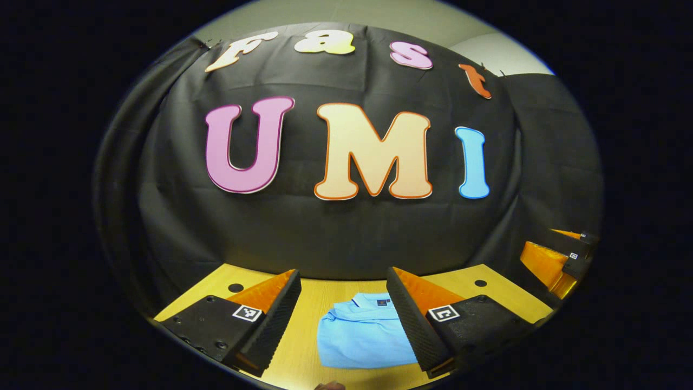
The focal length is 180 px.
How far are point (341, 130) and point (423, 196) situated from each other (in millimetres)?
307

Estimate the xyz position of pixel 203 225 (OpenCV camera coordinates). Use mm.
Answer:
(-475, 104, 420)

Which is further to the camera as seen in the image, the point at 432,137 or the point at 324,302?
the point at 432,137

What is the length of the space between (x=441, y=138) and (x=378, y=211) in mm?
320

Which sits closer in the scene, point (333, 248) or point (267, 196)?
point (267, 196)

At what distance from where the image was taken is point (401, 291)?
0.09 metres

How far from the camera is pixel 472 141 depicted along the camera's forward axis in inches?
17.36

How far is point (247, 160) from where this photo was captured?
0.41 m

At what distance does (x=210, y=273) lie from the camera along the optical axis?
1.423 ft

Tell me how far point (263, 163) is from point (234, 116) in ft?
0.68

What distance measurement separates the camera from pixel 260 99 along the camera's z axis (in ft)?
1.28

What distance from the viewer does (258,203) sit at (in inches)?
16.86

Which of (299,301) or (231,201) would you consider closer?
(299,301)

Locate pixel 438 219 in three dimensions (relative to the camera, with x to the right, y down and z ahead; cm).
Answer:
(27.5, 7.2, 46.2)

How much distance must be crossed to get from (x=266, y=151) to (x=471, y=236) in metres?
0.72

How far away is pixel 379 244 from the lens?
48.1cm

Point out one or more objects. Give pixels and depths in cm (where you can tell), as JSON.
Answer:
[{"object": "pale wooden table", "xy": [319, 295], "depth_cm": 41.8}, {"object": "folded light-blue polo shirt", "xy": [364, 336]}]

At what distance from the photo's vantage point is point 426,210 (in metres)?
0.46
